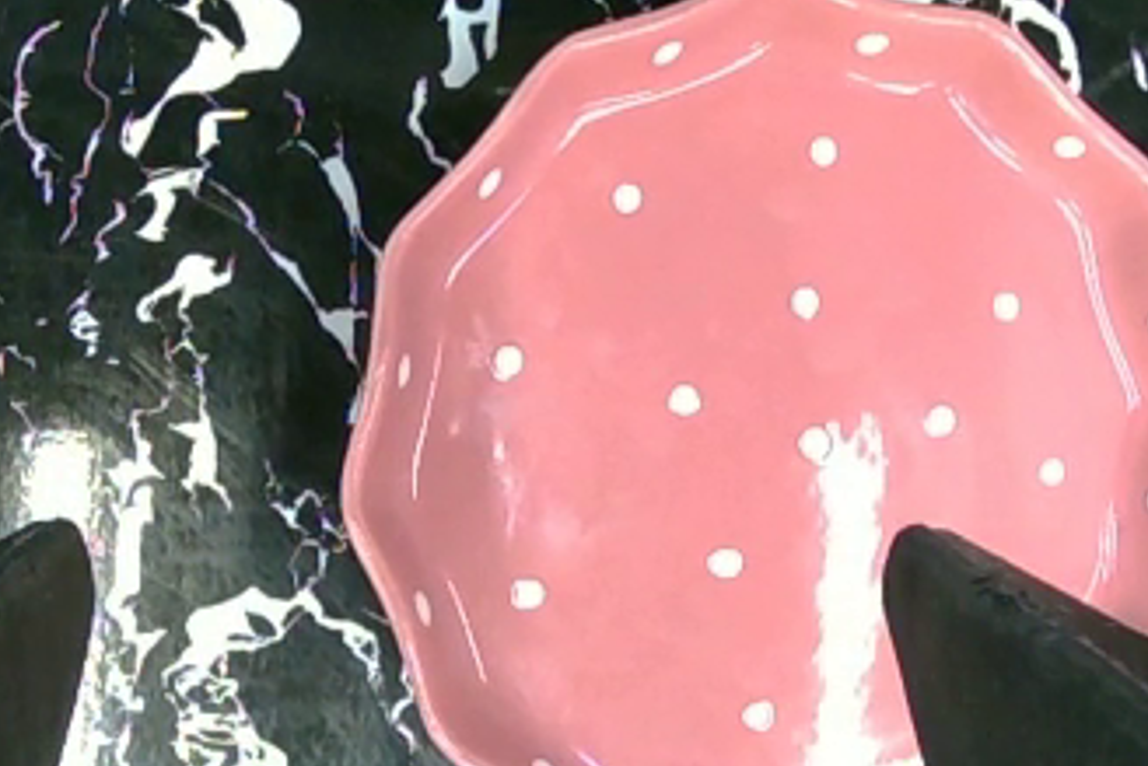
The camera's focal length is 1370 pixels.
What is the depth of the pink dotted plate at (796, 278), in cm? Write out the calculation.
True size ≈ 19.4 cm
Edge pixels: (456, 760), (1097, 120)
Size in pixels = √((1097 - 456)² + (760 - 120)²) = 906 px
Distance from the camera = focal length × true size / size in pixels = 1370 × 19.4 / 906 = 29.3 cm
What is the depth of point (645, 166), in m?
0.288
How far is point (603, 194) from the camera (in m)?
0.286
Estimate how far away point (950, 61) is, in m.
0.295
